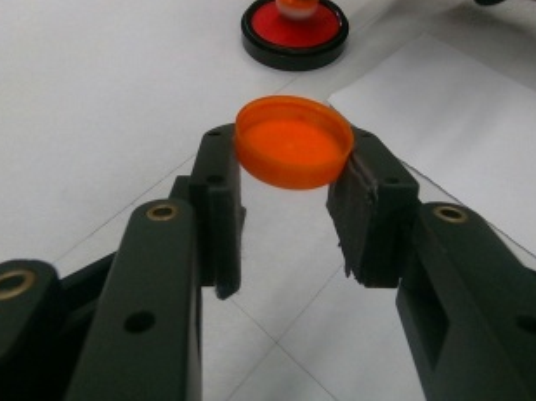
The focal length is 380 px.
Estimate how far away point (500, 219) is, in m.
0.175
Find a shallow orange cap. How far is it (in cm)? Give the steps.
Location: (294, 139)
Edges: (235, 142), (352, 142)
Size in the image = 352 - 235 = 117 px
Physical size ≈ 3.2 cm
Distance = focal length * physical size / size in the image = 380 * 3.2 / 117 = 10.4 cm
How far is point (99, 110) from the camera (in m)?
0.212
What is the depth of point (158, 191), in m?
0.183
